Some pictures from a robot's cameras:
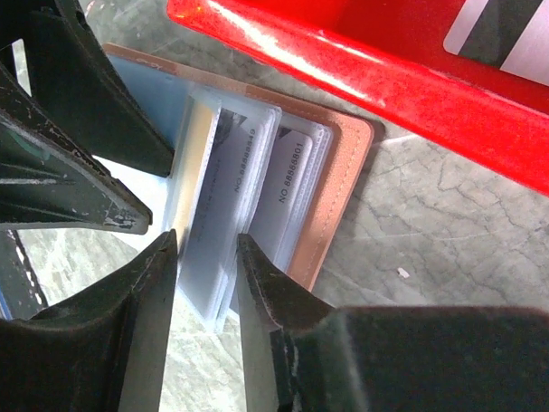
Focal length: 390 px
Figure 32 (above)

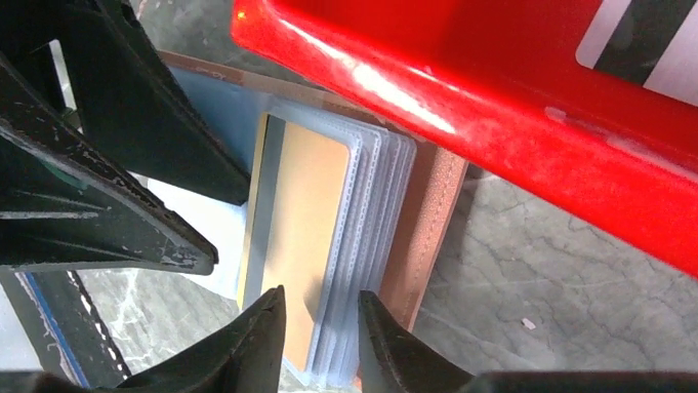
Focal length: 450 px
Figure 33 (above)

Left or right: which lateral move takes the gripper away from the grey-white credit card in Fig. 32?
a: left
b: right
a
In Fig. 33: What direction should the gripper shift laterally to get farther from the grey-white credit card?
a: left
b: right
a
